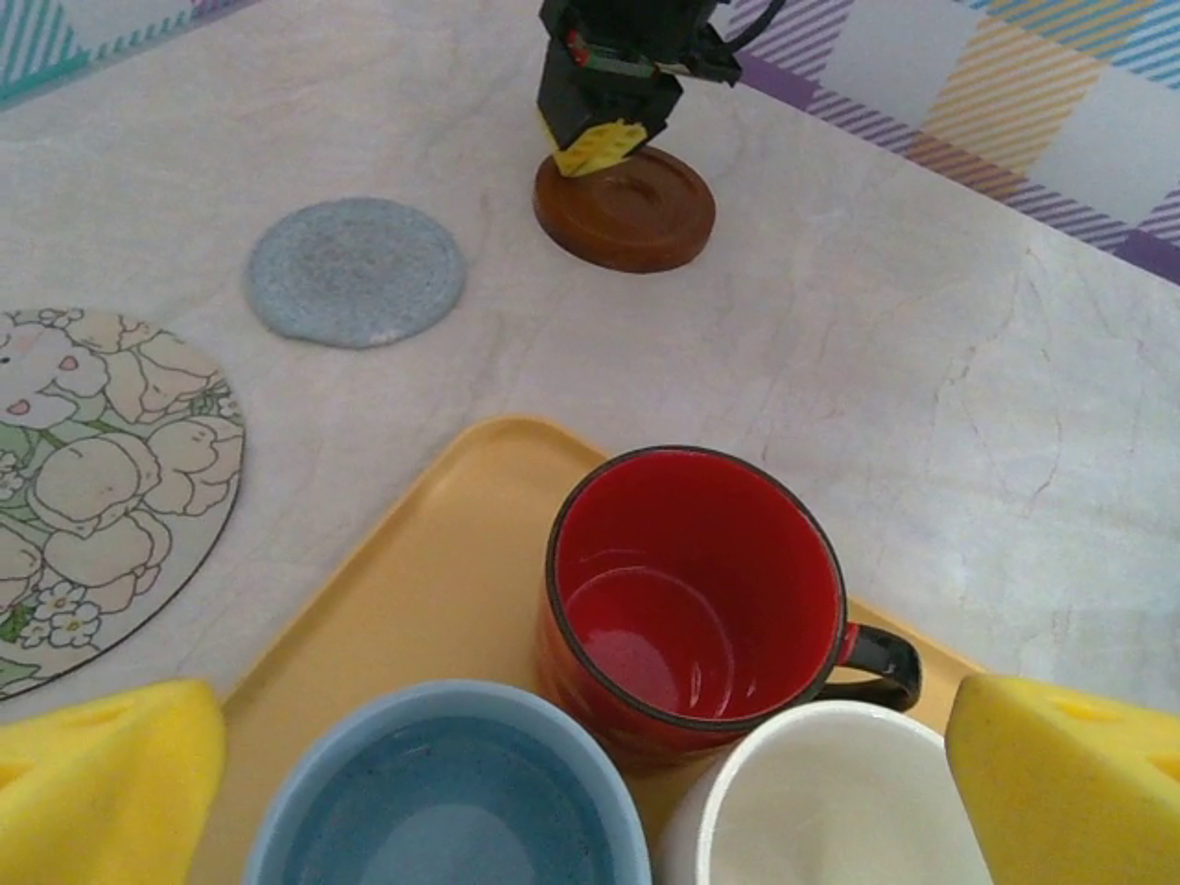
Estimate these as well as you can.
Question: Would moving the blue cup @ (456, 782) rightward in the camera view bring it horizontally closer to the white cup @ (837, 793)?
Answer: yes

Question: Taking max over x of the image's centre point and the white cup @ (837, 793), which would be picked, the object or the centre?
Answer: the object

Question: Measuring distance in pixels from the image's bottom edge, which of the blue cup @ (456, 782) or the red cup @ (694, 618) is closer?
Answer: the blue cup

